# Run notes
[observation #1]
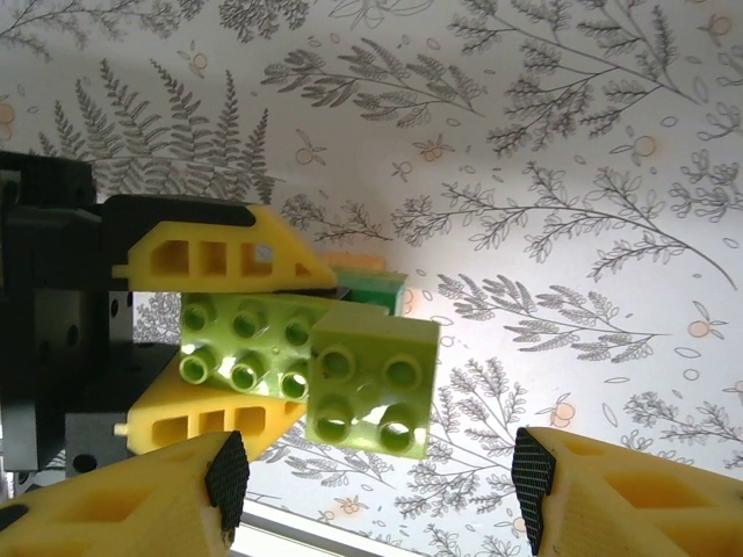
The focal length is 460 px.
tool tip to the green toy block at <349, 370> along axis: 2.0 cm
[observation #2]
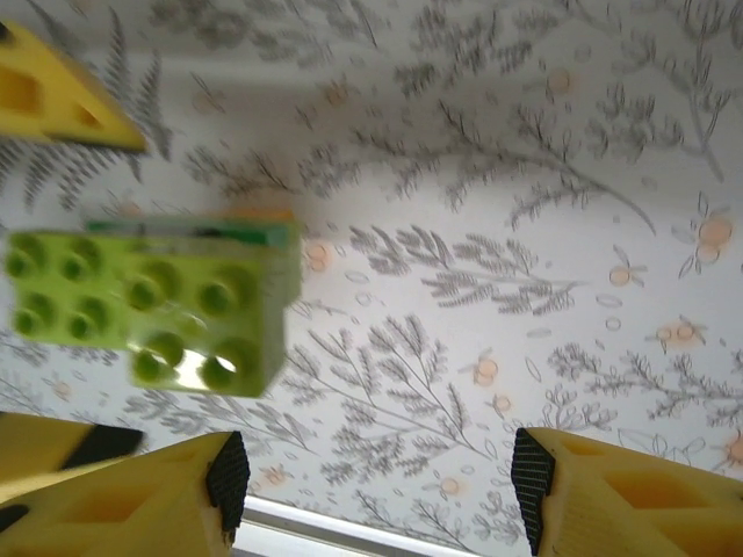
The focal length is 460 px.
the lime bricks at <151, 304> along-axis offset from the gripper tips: 1.6 cm
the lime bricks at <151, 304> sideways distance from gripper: left: 4.9 cm
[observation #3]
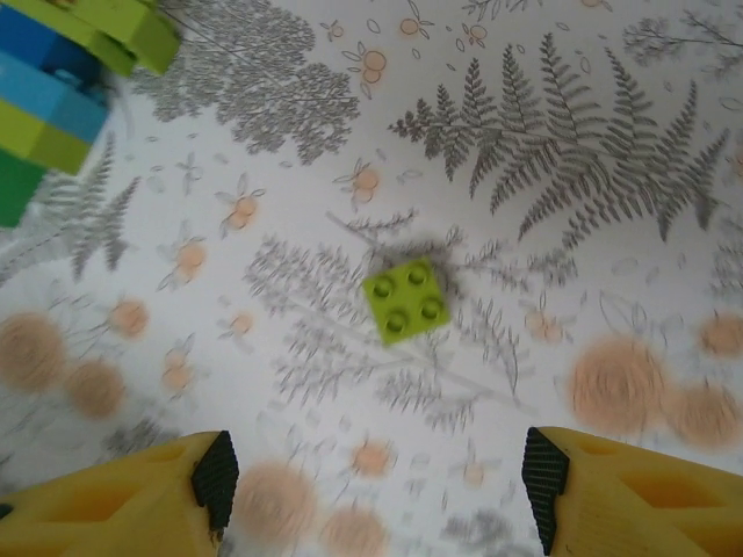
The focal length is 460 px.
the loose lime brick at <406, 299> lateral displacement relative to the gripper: right: 1.4 cm
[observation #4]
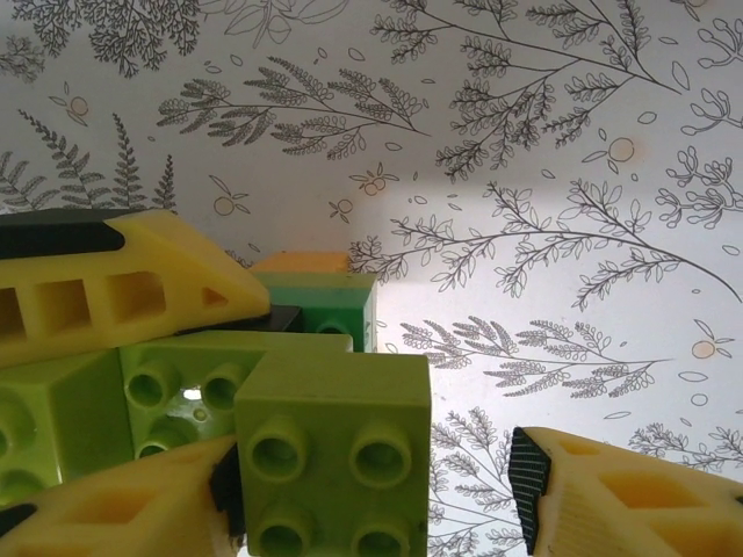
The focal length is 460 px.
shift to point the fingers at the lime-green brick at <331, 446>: left: 0.8 cm, up: 1.6 cm
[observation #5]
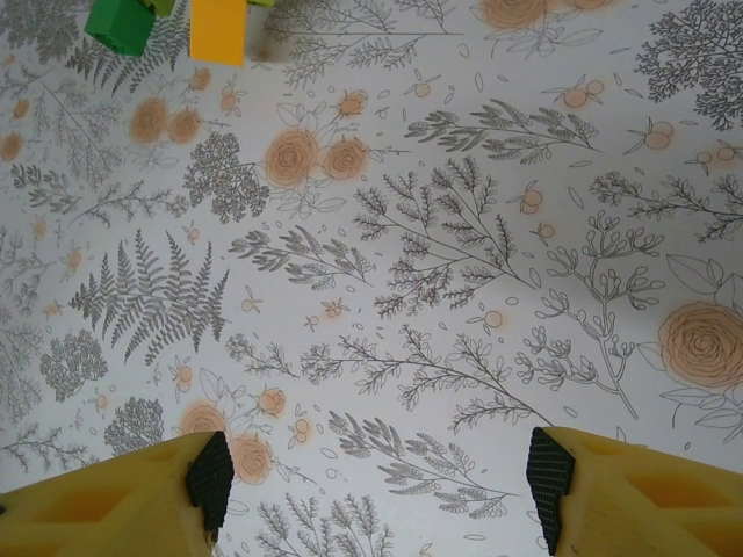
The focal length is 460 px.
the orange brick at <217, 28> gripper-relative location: left: 9.4 cm, up: 9.4 cm, forward: 23.9 cm
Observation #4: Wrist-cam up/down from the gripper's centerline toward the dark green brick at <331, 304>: up
